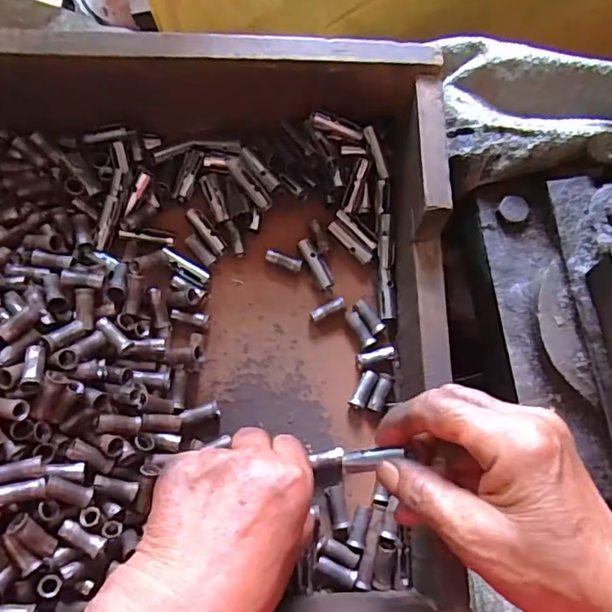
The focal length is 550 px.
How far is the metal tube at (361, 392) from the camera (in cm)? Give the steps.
Endpoints: (372, 370), (354, 408)
Physical size ≈ 2.7 cm
Apparent size = √((372 - 354)² + (408 - 370)²) = 42 px
Depth = focal length · physical size / apparent size = 550 · 2.7 / 42 = 35.4 cm
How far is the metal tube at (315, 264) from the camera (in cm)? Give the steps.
Endpoints: (302, 239), (330, 289)
Physical size ≈ 4.0 cm
Apparent size = √((330 - 302)² + (289 - 239)²) = 57 px
Depth = focal length · physical size / apparent size = 550 · 4.0 / 57 = 38.6 cm
